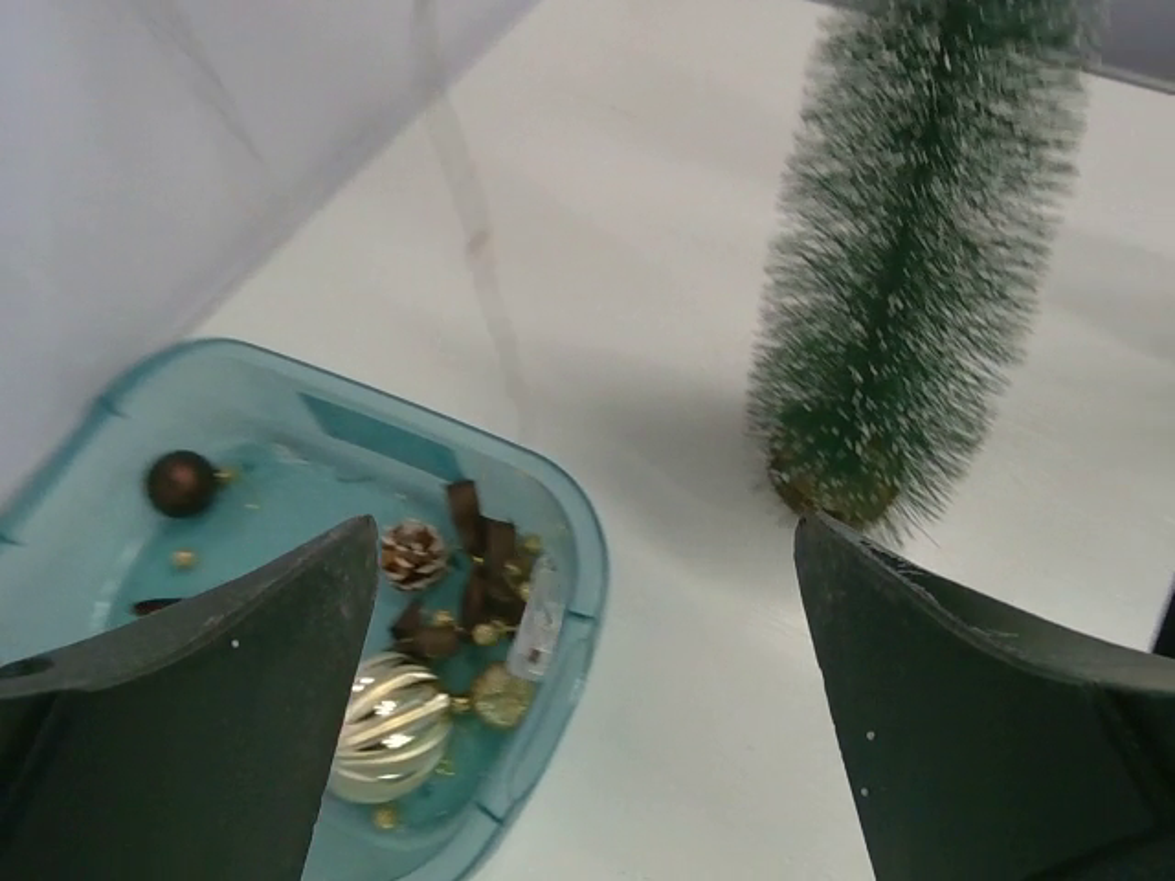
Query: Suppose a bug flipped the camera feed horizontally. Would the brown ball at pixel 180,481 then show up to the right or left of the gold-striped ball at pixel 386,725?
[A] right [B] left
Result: A
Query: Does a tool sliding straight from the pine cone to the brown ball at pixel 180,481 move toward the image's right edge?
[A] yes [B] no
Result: B
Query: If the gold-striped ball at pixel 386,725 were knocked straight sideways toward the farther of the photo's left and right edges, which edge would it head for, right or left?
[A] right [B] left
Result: A
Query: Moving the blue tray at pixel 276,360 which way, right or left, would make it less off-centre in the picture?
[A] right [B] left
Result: A
